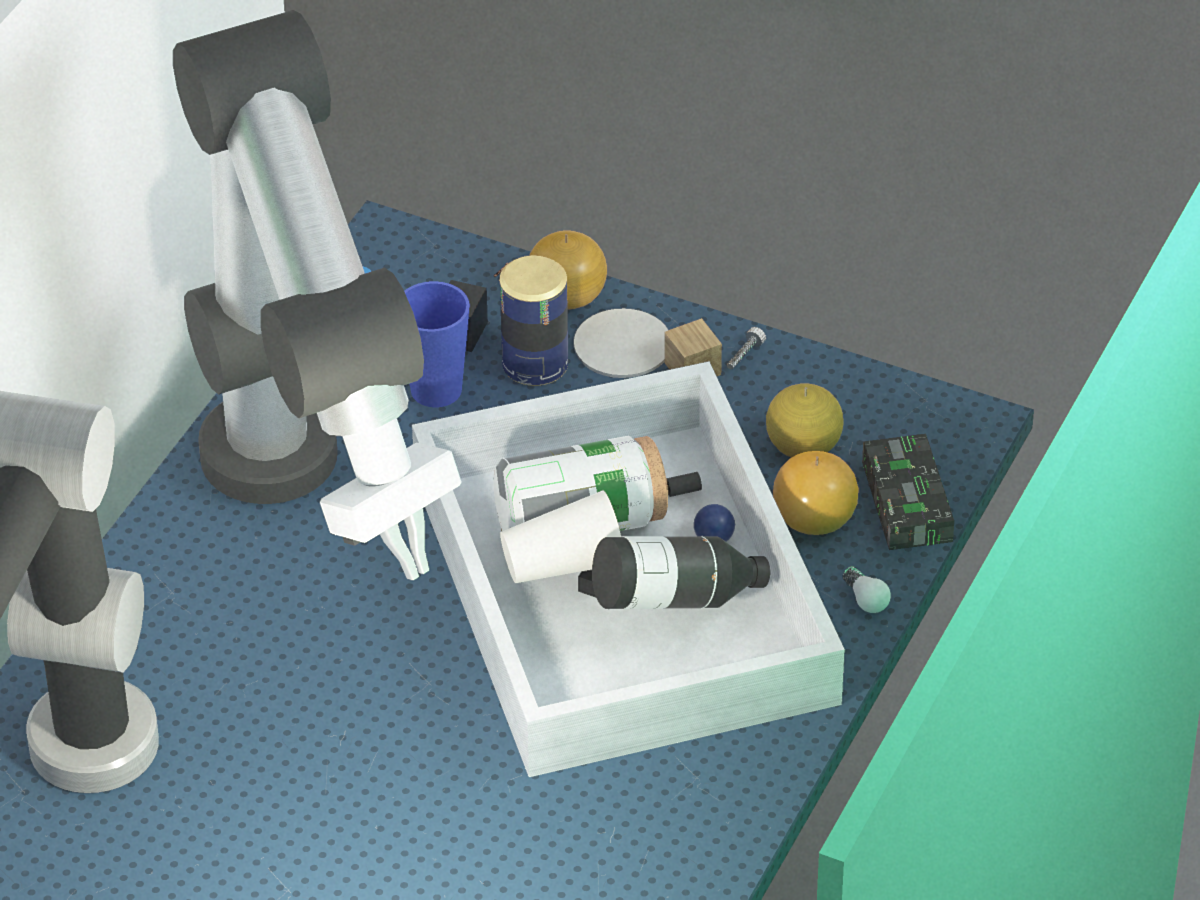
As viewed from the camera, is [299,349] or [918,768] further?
[299,349]

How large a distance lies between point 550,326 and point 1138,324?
79.4cm

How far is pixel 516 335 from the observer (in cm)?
409.1

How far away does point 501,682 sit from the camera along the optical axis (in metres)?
3.807

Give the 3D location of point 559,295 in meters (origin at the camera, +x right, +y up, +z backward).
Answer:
(-0.040, 0.151, -4.065)

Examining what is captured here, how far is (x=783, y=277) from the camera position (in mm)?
5532

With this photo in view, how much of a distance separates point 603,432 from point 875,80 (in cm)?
187.8

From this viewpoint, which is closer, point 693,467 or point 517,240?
point 693,467

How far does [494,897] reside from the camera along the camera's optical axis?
367.0 cm

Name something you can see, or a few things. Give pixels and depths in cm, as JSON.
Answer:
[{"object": "bolt", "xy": [752, 340], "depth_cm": 416.5}, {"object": "cup", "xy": [559, 539], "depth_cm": 385.2}]

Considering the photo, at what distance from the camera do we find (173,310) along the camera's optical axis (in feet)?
13.783

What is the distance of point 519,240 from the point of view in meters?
5.589

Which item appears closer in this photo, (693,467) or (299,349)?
(299,349)

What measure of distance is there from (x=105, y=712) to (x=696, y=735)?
0.537 metres

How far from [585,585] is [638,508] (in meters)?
0.089

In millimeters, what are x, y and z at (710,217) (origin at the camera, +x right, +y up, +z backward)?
(149, 314, -5620)

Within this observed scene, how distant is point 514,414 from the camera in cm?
400.3

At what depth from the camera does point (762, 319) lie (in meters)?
5.474
